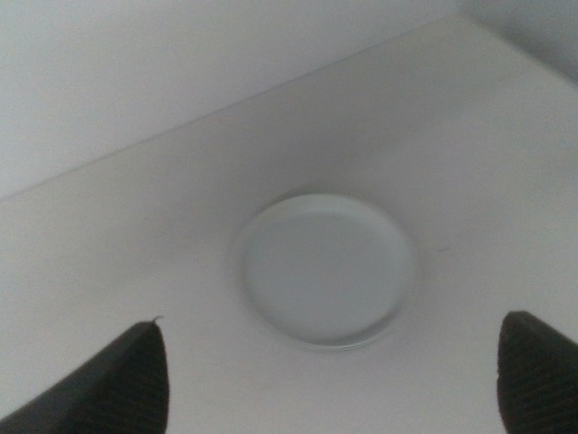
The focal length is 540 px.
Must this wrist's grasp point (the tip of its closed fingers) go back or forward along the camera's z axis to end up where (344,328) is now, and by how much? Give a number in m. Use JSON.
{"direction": "forward", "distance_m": 0.421}

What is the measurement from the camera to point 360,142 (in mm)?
726

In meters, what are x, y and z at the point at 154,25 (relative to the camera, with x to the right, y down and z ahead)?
(-0.153, -0.219, 0.635)

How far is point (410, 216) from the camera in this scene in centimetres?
63.7

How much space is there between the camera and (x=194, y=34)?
672mm

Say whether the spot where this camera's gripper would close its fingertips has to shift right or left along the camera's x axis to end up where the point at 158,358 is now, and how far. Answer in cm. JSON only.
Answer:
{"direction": "left", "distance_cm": 3.6}

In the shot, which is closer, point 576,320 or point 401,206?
point 576,320

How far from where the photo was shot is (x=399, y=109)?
76.4 centimetres

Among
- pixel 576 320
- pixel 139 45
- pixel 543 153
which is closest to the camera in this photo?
pixel 576 320

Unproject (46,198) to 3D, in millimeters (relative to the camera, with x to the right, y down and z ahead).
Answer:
(-289, -22, 668)

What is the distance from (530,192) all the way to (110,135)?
0.523 m

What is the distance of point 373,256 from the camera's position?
599 millimetres

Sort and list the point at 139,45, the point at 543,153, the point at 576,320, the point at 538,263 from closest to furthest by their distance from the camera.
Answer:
1. the point at 576,320
2. the point at 538,263
3. the point at 139,45
4. the point at 543,153

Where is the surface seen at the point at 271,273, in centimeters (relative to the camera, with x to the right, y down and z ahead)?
(-1.9, 6.0, 58.9)

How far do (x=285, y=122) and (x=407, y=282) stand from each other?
12.01 inches

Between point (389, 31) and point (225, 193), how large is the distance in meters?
0.400

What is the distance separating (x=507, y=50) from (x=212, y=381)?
26.16 inches

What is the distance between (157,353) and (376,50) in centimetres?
81.7

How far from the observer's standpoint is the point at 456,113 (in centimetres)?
74.8

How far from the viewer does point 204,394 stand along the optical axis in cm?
50.7

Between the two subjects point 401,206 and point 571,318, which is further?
point 401,206

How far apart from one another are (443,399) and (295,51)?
0.510m

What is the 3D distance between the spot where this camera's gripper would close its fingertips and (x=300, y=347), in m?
0.423

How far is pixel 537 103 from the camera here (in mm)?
750

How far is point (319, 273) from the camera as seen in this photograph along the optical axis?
1.928ft

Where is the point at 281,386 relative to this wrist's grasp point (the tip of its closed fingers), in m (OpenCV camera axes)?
(-0.017, 0.127, 0.391)
